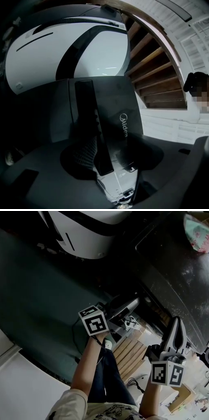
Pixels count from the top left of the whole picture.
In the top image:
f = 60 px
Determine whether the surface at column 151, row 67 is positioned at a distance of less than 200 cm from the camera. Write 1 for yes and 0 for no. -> 1
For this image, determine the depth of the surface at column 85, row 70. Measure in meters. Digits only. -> 0.314
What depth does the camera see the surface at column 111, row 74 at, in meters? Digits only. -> 0.429
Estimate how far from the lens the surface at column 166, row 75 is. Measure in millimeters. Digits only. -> 795
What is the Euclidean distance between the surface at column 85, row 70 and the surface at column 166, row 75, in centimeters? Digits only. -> 145.0
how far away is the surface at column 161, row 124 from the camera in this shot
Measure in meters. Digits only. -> 1.538
